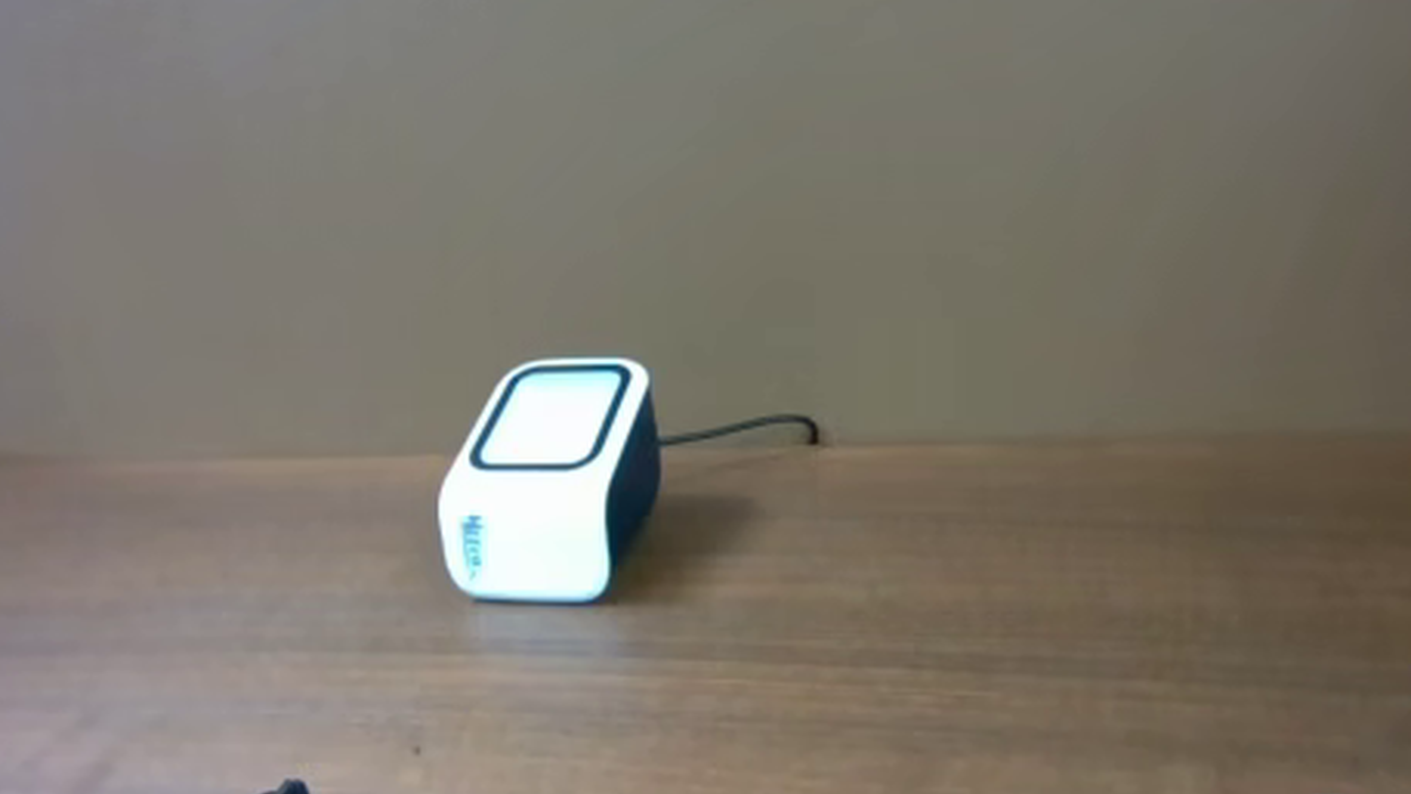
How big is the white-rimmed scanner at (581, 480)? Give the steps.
Actual span ~ 11.0 cm
Edge pixels: (446, 480), (659, 480)
Span in the image = 659 - 446 = 213 px
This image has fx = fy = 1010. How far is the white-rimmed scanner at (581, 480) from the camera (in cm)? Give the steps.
Depth = focal length * actual span / span in the image = 1010 * 11.0 / 213 = 52.2 cm
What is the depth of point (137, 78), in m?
0.609
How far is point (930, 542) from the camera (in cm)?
51.7
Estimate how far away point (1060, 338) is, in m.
0.584
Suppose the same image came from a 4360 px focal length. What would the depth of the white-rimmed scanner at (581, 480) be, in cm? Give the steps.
Depth = focal length * actual span / span in the image = 4360 * 11.0 / 213 = 225.2 cm
